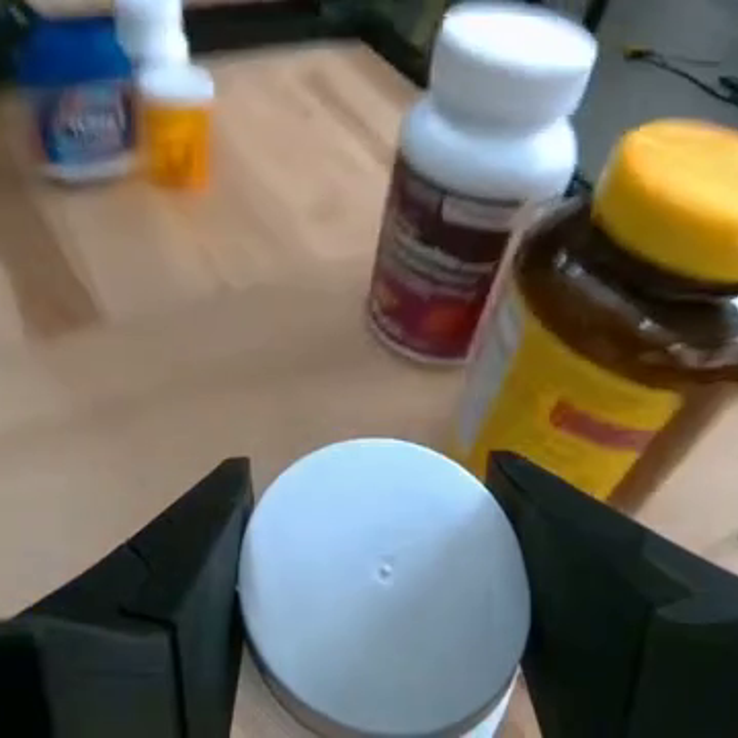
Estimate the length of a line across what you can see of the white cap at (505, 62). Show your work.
Real size ~ 4.8 cm
Opposite edges: (435, 48), (586, 79)
Apparent size = sqrt((586 - 435)**2 + (79 - 48)**2) = 154 px
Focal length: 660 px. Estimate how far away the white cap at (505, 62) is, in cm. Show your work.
Distance from the camera = focal length * real size / apparent size = 660 * 4.8 / 154 = 20.6 cm
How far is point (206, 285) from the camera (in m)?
0.372
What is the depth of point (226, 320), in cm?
29.7
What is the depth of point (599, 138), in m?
2.207
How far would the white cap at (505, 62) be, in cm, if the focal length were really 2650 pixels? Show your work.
Distance from the camera = focal length * real size / apparent size = 2650 * 4.8 / 154 = 82.6 cm
